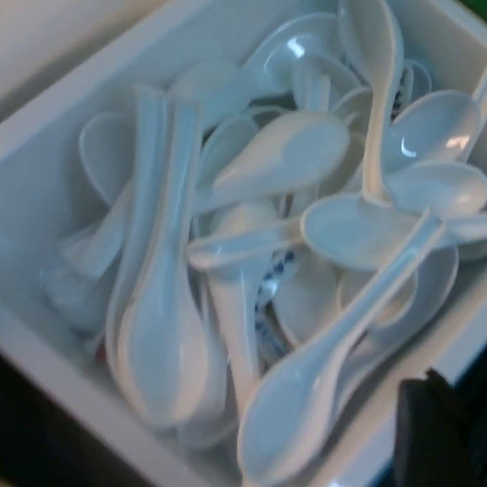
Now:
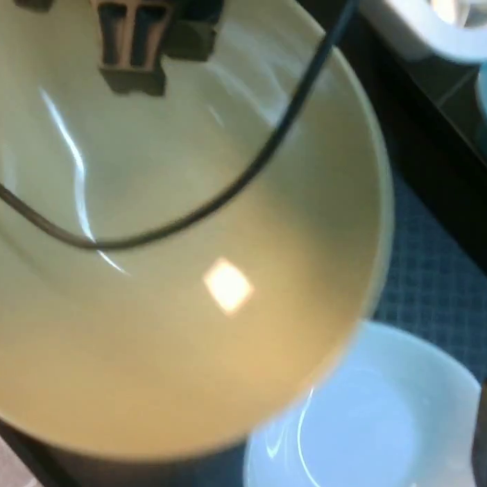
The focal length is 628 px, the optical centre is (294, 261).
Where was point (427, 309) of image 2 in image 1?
out of view
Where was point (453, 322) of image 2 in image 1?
out of view
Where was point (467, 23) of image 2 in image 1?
out of view
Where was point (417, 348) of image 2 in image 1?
out of view
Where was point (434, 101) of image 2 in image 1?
out of view
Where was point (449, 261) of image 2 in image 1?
out of view
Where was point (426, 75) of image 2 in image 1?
out of view
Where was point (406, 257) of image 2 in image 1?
out of view
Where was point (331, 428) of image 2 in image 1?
out of view
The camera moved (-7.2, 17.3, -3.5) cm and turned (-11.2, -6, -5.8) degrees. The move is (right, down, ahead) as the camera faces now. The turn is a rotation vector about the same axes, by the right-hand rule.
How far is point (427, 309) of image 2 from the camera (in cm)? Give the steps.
In image 1: out of view, so can't triangulate
Estimated depth ~ 37.0 cm
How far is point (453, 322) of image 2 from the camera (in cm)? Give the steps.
In image 1: out of view, so can't triangulate
Estimated depth ~ 37.1 cm
